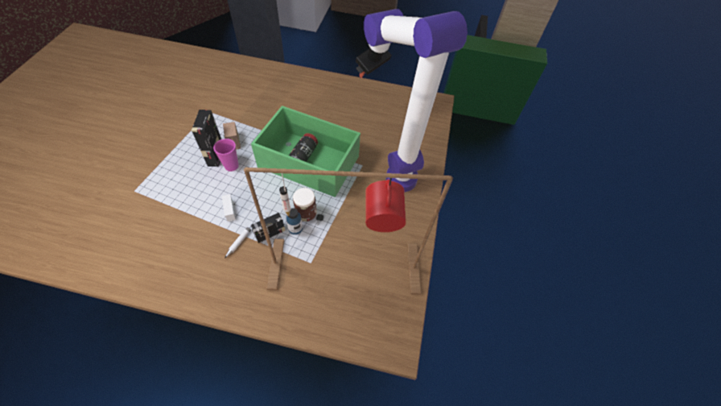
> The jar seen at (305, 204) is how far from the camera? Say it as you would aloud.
One hundred twelve centimetres.
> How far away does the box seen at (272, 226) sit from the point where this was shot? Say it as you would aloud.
One hundred twelve centimetres.
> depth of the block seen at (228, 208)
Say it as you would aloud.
One hundred seventeen centimetres.
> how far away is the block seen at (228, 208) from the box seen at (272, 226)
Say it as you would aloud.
Sixteen centimetres.
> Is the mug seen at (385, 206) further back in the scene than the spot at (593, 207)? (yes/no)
No.
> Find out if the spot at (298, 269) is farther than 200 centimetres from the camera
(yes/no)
No.
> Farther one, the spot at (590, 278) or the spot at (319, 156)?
The spot at (590, 278).
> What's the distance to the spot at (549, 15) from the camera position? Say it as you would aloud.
Two hundred thirty-five centimetres.
